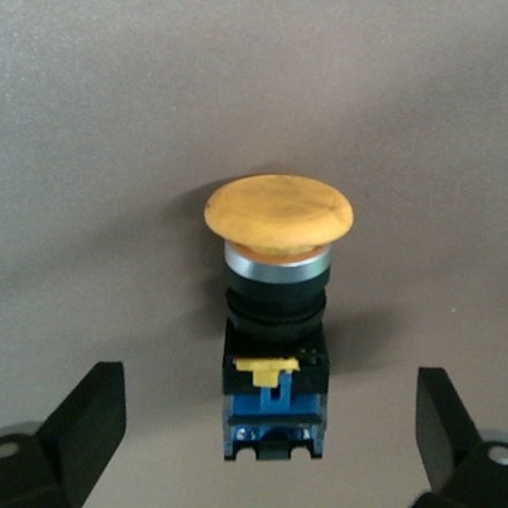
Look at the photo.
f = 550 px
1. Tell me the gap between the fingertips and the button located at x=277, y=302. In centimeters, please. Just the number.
4.1
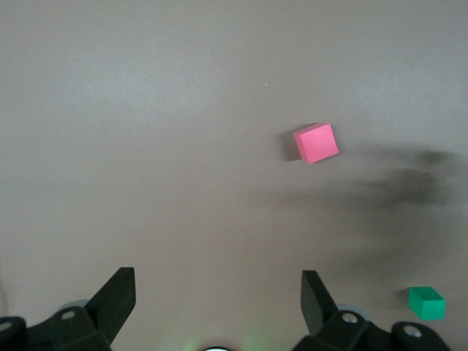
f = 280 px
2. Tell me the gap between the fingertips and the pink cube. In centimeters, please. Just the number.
42.2
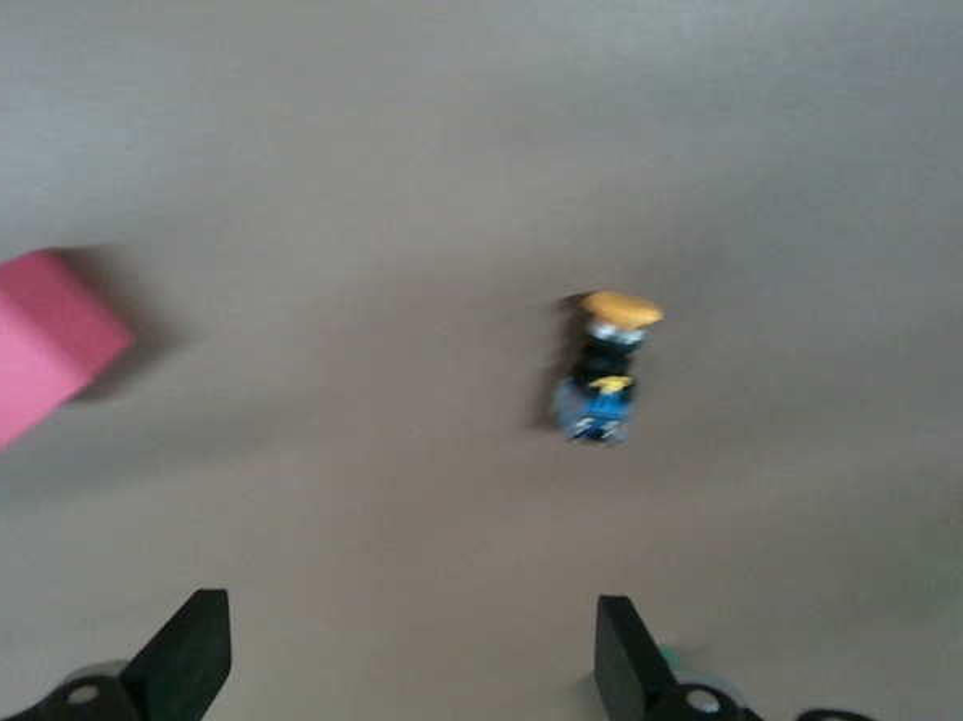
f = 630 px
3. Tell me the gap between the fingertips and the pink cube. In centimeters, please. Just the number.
21.4
